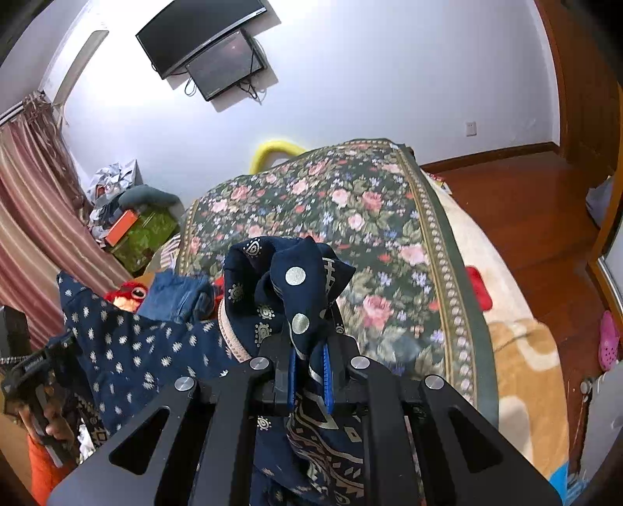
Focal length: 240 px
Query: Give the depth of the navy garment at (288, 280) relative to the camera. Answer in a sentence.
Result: The navy garment at (288, 280) sits about 0.101m away.
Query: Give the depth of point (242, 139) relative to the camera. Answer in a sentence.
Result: Point (242, 139) sits about 1.302m away.
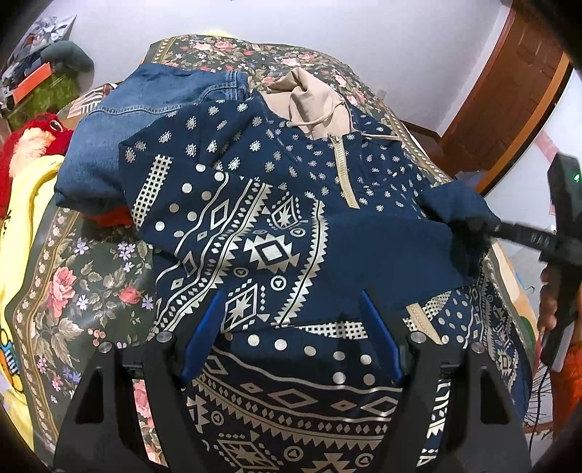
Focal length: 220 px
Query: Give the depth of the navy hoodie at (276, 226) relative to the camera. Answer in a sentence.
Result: The navy hoodie at (276, 226) sits about 0.192m away.
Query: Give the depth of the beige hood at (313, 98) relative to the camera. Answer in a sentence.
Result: The beige hood at (313, 98) sits about 0.287m away.
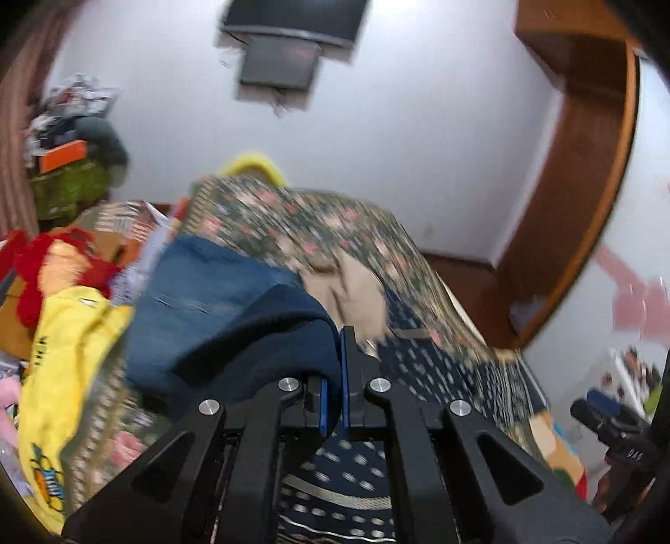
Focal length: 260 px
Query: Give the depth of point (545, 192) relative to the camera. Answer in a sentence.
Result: Point (545, 192) sits about 1.484m away.
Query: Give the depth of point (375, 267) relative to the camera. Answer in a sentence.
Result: Point (375, 267) sits about 0.624m away.
